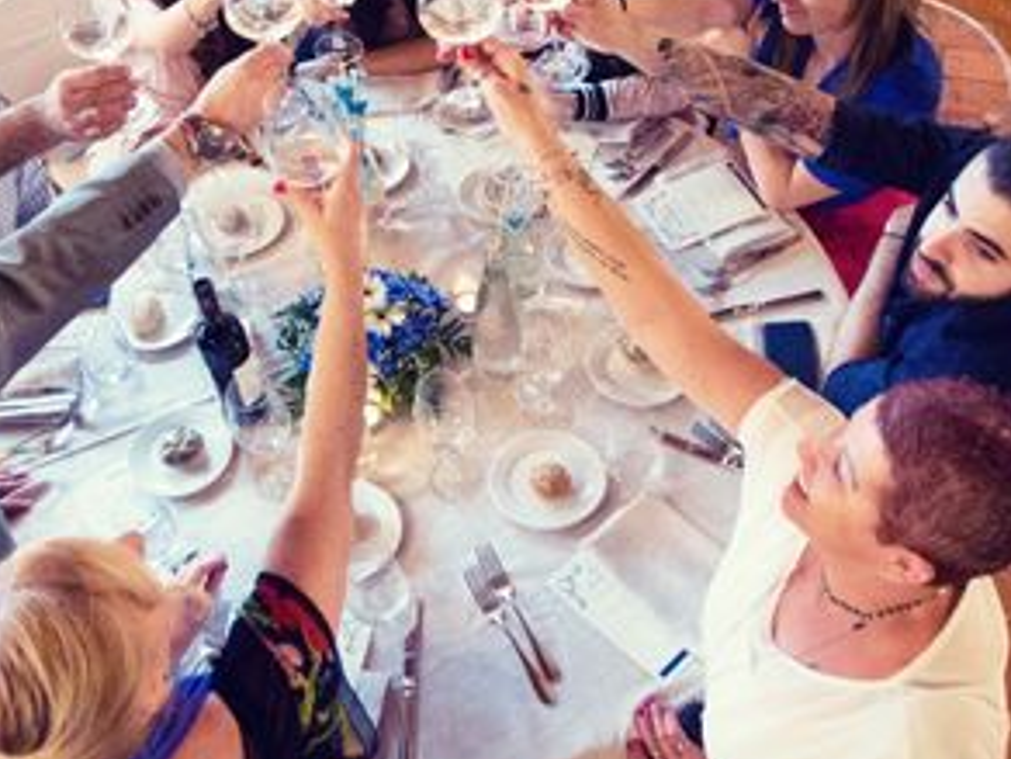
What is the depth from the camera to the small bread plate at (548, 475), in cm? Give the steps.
Opposite edges: (486, 481), (611, 481)
Real size across the line of sight ≈ 19.1 cm
Size in pixels = 611 - 486 = 125 px
Focal length ≈ 1110 px
Distance = focal length · real size / size in pixels = 1110 · 19.1 / 125 = 169.6 cm
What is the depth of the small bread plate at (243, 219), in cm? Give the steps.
Opposite edges: (217, 168), (257, 255)
Real size across the line of sight ≈ 19.4 cm
Size in pixels = √((257 - 217)² + (255 - 168)²) = 96 px
Distance = focal length · real size / size in pixels = 1110 · 19.4 / 96 = 224.3 cm
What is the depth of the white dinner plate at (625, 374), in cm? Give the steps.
Opposite edges: (597, 341), (663, 407)
Real size across the line of sight ≈ 15.7 cm
Size in pixels = √((663 - 597)² + (407 - 341)²) = 93 px
Distance = focal length · real size / size in pixels = 1110 · 15.7 / 93 = 187.4 cm
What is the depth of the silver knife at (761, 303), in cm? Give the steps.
Opposite edges: (711, 316), (826, 294)
Real size across the line of sight ≈ 20.7 cm
Size in pixels = √((826 - 711)² + (316 - 294)²) = 117 px
Distance = focal length · real size / size in pixels = 1110 · 20.7 / 117 = 196.4 cm
